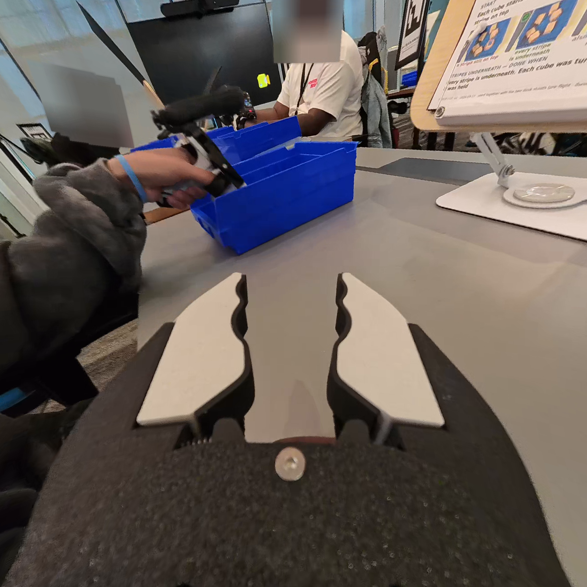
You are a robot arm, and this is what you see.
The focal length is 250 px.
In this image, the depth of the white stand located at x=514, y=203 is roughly 13.6 inches.
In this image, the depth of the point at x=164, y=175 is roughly 13.5 inches.
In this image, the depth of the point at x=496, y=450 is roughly 2.2 inches.
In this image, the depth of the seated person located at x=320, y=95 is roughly 44.4 inches.
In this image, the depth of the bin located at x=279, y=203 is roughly 16.3 inches.
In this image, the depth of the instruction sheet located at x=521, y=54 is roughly 10.1 inches.
